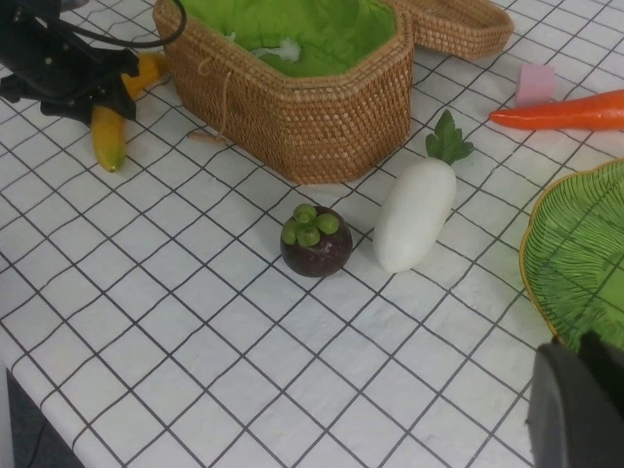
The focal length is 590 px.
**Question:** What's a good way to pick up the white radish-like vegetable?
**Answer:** Grip gently around its middle, avoiding the leaves.

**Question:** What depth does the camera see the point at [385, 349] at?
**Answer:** 0.49 m.

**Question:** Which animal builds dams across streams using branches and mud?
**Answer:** Beavers build dams from branches and mud.

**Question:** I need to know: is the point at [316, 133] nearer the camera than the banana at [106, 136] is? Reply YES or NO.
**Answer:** YES.

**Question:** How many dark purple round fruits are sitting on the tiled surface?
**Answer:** There is one dark purple round fruit.

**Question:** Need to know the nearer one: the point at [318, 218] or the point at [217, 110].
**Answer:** The point at [318, 218].

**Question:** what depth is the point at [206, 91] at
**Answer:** 0.63 m.

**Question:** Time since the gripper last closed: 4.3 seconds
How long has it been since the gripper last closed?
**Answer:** 4.3 seconds

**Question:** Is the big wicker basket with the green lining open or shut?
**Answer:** It is open, so you can see inside it.

